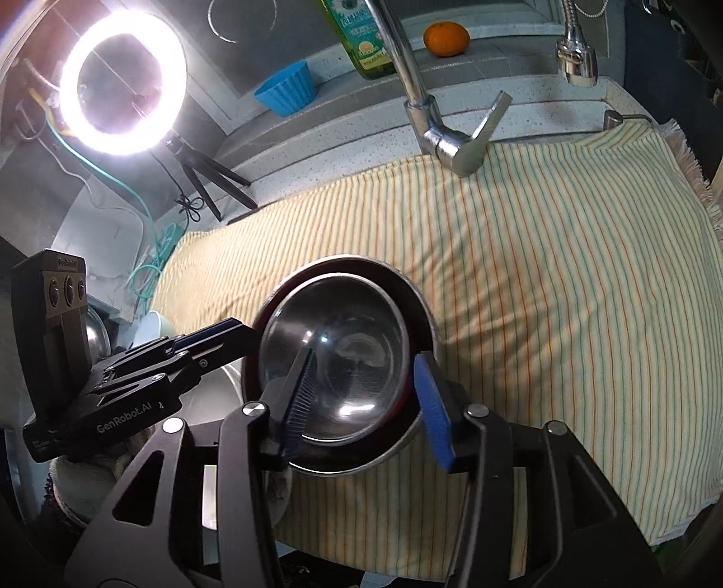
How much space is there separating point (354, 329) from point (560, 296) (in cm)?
16.4

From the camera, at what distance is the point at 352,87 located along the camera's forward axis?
37.4cm

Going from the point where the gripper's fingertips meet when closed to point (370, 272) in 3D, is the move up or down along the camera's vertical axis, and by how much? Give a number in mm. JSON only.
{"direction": "up", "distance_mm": 45}

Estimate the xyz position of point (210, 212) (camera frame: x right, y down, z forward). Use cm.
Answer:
(-35.9, -17.4, 57.1)

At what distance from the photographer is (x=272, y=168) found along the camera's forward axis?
0.497m

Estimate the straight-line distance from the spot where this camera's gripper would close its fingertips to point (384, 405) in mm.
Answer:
56

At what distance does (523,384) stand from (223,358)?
0.661ft

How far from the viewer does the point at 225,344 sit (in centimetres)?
14.8

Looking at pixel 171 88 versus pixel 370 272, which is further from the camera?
pixel 171 88

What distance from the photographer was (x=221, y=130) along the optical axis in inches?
20.74

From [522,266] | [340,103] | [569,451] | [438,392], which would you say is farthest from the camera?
[340,103]

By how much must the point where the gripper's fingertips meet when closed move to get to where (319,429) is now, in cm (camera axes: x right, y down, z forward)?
(-2.9, 5.5, 3.1)

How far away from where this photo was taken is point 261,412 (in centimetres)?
7.4

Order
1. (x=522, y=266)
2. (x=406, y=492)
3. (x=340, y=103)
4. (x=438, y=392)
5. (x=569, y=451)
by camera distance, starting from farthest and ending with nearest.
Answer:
(x=340, y=103) → (x=522, y=266) → (x=406, y=492) → (x=438, y=392) → (x=569, y=451)

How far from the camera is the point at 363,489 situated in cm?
18.1

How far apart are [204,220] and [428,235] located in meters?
0.543

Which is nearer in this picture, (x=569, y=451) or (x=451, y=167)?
(x=569, y=451)

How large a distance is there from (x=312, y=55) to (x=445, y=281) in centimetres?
50.2

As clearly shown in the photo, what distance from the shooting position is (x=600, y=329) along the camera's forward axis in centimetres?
15.4

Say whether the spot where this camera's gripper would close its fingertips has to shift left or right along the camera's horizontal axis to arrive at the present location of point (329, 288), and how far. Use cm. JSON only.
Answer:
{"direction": "left", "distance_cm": 2.4}

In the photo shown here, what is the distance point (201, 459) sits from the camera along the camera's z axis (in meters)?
0.062

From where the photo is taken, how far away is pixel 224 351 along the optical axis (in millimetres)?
146

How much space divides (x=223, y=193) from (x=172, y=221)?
9.30 inches

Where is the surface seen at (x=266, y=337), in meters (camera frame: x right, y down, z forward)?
(-0.072, 0.038, 0.196)

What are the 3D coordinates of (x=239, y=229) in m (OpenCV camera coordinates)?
(-0.198, -0.091, 0.410)

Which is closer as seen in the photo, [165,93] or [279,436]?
[279,436]

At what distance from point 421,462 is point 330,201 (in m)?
0.302
